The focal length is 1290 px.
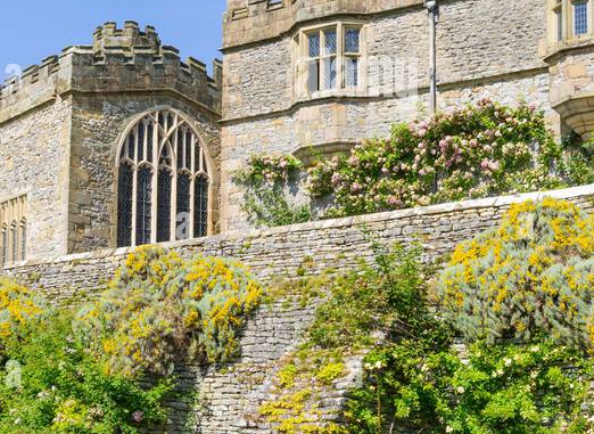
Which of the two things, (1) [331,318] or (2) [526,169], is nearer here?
(1) [331,318]

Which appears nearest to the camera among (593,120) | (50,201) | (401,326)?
(401,326)

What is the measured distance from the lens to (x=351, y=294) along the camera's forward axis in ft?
64.2

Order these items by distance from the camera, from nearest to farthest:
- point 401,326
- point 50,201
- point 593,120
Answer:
point 401,326 → point 593,120 → point 50,201

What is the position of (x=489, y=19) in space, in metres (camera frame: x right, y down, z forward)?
(4.27, -4.36, 28.22)

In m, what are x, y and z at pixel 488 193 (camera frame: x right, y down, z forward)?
(3.94, -0.49, 26.36)

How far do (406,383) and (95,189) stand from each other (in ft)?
56.5

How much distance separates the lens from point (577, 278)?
17156 millimetres

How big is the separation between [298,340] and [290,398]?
272 cm

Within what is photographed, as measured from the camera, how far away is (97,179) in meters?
33.5

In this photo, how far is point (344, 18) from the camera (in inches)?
1178

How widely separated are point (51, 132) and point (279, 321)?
15.2m

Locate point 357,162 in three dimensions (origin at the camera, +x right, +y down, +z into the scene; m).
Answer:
(1.36, -1.22, 28.65)

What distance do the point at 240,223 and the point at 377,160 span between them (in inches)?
173

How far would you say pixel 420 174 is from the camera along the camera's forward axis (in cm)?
2758

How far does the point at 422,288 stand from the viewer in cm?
1922

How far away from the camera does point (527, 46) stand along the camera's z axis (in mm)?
27555

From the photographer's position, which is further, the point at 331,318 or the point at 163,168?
the point at 163,168

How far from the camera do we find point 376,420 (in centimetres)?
1714

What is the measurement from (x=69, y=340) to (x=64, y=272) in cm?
477

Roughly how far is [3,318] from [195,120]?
1305 centimetres

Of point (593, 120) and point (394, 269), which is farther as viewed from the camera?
point (593, 120)

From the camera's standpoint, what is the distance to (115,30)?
34.6m
